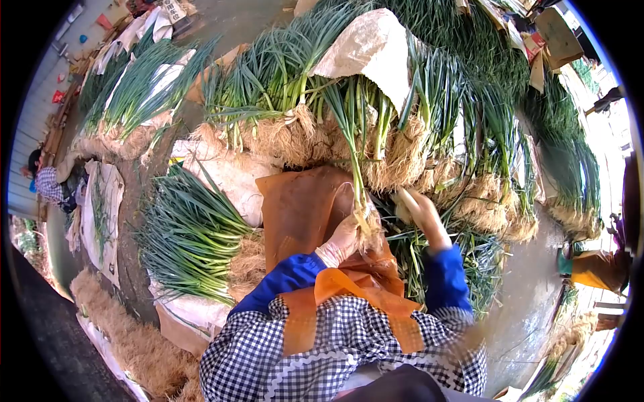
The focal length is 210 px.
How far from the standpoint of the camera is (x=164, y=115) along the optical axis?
97.7 cm

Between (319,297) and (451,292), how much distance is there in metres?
0.299

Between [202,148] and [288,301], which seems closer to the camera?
[288,301]

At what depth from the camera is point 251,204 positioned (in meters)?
0.895

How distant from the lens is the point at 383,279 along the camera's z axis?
49.4 centimetres

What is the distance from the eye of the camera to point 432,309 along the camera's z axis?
15.03 inches

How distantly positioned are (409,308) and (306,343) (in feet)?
0.624

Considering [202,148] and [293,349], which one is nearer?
[293,349]

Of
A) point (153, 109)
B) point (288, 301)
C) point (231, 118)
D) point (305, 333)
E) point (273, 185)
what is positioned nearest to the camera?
point (305, 333)

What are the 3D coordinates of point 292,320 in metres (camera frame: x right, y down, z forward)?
(-0.045, 0.163, 0.253)

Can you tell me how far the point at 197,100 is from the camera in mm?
1033

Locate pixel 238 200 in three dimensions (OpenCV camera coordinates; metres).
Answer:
(-0.395, -0.014, 0.893)

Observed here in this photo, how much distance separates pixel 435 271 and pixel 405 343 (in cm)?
22.6

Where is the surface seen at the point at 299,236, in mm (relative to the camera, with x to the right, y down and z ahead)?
(-64, 84, 519)

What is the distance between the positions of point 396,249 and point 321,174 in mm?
418

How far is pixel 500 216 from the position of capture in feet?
2.182

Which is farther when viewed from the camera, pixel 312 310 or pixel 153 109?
pixel 153 109

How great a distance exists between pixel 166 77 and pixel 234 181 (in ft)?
3.494

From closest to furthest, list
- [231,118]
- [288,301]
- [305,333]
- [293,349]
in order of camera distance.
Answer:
1. [293,349]
2. [305,333]
3. [288,301]
4. [231,118]

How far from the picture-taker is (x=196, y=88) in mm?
1055

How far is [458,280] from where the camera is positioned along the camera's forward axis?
362 millimetres

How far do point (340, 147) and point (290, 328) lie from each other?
47.1cm

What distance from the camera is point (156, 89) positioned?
3.049 feet
